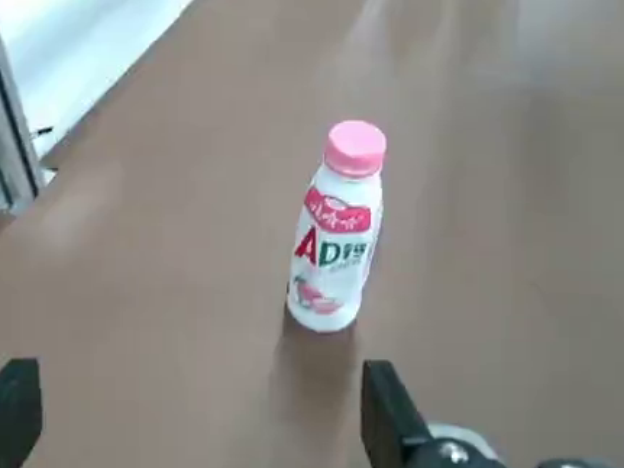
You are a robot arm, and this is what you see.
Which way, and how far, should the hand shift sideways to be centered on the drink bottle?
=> Should be 7.8 centimeters to the right.
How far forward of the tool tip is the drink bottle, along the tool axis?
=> Estimated 26.9 centimeters.
